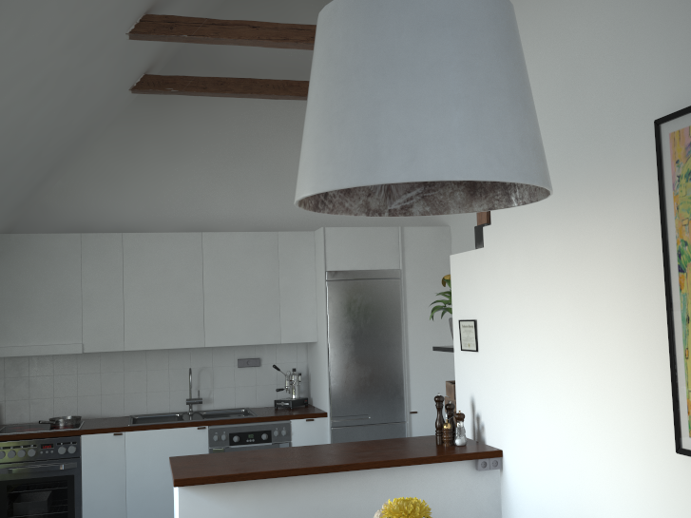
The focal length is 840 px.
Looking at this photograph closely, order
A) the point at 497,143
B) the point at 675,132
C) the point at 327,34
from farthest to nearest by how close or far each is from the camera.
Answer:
the point at 675,132 > the point at 327,34 > the point at 497,143

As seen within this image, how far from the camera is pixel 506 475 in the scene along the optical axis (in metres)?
4.36

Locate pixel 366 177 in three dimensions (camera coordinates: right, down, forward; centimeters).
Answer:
(5, -19, 198)

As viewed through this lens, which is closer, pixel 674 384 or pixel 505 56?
pixel 505 56

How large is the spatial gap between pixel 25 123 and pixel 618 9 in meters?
3.40

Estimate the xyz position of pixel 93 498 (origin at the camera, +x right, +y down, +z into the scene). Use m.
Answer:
(-1.80, 1.71, 6.13)

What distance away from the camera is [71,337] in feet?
21.2

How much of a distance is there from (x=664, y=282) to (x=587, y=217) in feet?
2.10

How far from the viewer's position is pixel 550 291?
3.84m

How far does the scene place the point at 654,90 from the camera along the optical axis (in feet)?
9.91

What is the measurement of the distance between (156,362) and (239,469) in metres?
3.00

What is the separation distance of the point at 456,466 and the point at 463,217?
8.77 ft

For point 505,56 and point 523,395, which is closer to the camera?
point 505,56

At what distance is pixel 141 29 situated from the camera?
5.44 m

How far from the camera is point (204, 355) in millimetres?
7113

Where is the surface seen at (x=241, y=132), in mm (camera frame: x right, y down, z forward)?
(-890, -1089, 7331)

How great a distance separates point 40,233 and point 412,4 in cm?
552

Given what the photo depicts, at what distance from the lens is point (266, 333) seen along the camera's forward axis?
6.79 metres

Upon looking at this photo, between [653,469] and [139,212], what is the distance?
5.06 meters

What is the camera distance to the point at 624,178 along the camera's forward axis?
10.6ft

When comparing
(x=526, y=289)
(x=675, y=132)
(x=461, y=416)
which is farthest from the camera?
(x=461, y=416)

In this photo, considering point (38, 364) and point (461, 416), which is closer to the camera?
point (461, 416)

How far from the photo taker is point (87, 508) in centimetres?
612
